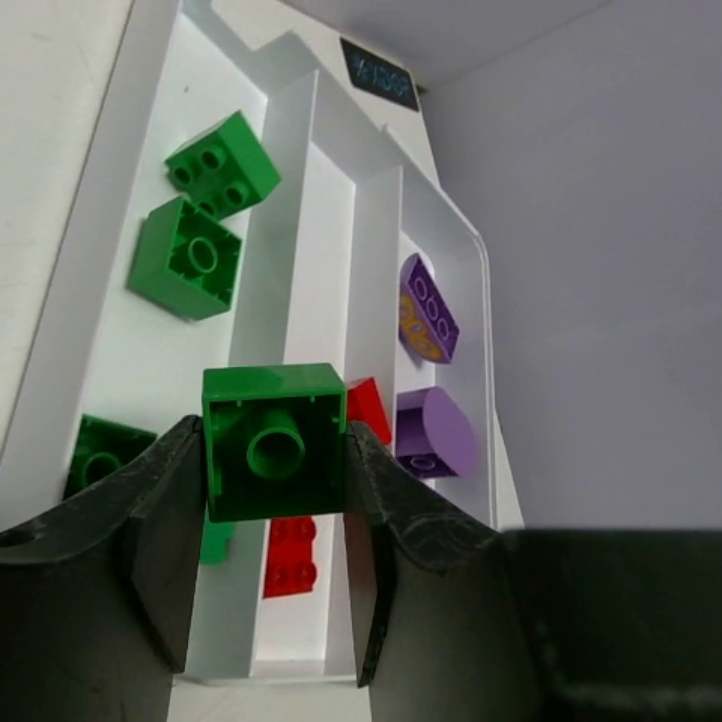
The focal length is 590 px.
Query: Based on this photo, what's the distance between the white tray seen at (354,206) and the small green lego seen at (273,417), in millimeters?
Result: Around 244 millimeters
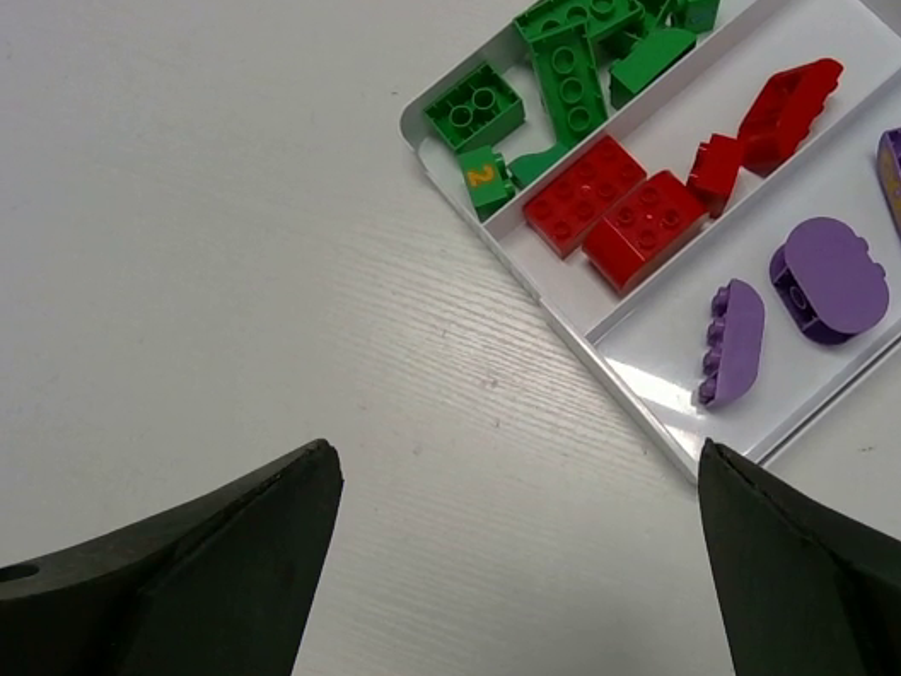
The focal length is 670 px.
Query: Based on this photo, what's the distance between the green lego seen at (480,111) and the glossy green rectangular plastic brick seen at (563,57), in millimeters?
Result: Around 54 millimeters
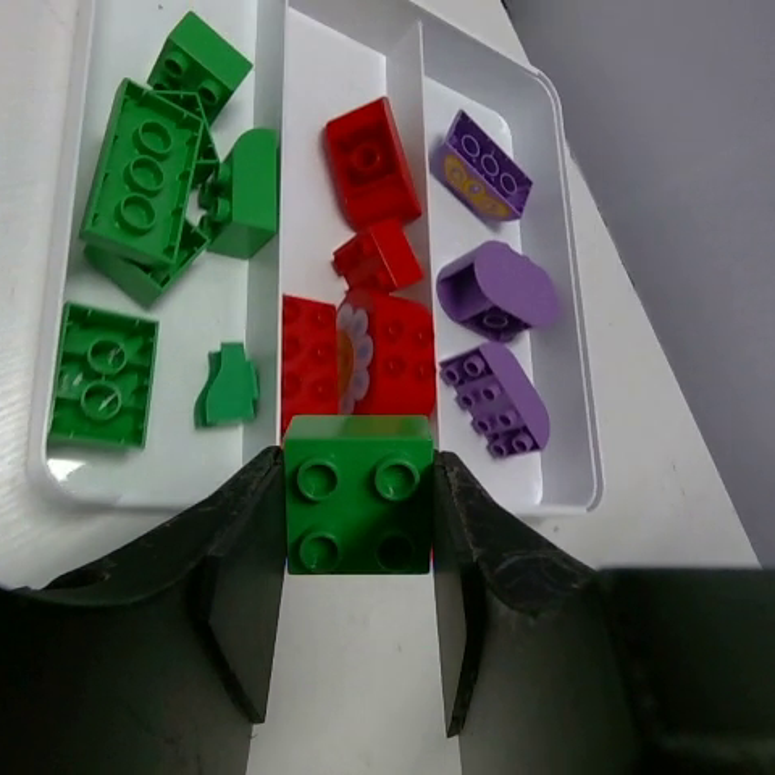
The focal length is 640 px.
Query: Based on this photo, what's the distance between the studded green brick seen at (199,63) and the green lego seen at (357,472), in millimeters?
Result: Around 201 millimeters
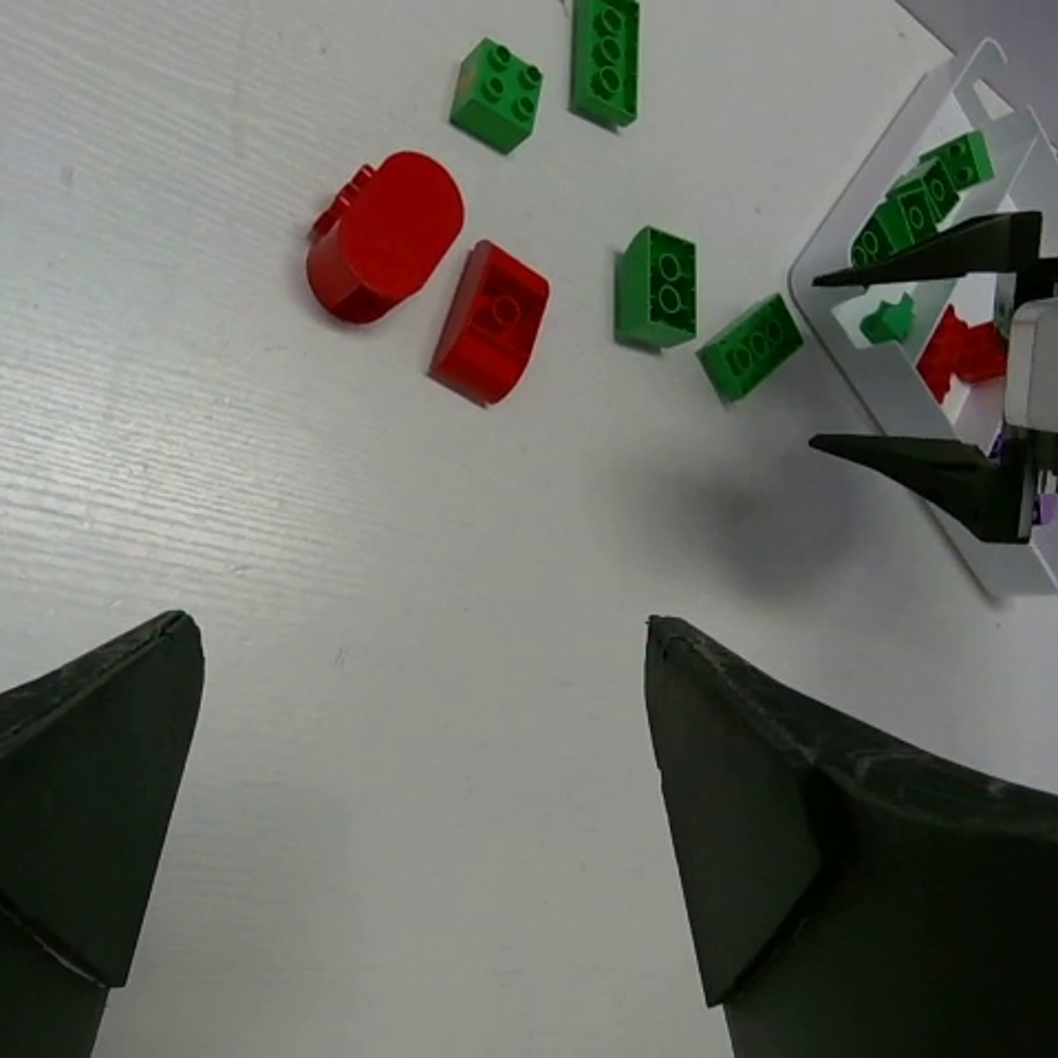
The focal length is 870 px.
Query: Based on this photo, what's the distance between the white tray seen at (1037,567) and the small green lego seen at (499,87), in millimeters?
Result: Around 419 millimeters
